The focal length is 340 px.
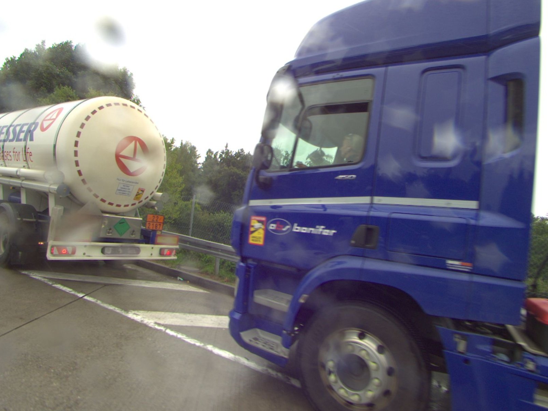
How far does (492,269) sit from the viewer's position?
2.19 m

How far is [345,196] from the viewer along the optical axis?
2640 millimetres

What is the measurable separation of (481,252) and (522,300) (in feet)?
1.09

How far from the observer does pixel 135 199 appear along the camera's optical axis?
6.22 m

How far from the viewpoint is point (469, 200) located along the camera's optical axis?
2.28 metres

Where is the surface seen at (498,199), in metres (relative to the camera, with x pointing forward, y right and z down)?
(2.29, 1.47, -0.04)

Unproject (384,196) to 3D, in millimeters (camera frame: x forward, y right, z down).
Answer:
(2503, 800, -59)

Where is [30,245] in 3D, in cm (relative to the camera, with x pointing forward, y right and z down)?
(468, -351, 56)

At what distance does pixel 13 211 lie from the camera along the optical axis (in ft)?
19.1

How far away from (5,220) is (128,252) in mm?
2303

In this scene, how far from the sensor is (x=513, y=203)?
2.20 metres

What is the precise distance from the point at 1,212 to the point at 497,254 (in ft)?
25.8

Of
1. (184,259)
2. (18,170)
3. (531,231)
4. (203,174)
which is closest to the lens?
(531,231)

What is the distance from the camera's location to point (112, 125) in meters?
5.68

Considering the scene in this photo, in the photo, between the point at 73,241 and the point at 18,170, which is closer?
the point at 73,241

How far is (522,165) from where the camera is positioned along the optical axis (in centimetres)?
219

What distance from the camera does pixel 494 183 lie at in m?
2.29

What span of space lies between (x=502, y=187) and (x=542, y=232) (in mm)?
335

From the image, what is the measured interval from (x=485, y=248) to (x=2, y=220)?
7385 millimetres

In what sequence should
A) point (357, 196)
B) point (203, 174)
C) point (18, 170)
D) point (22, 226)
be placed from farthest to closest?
point (203, 174) → point (18, 170) → point (22, 226) → point (357, 196)

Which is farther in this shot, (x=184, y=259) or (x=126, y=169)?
(x=184, y=259)

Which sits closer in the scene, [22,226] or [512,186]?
[512,186]

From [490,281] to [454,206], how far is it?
50cm
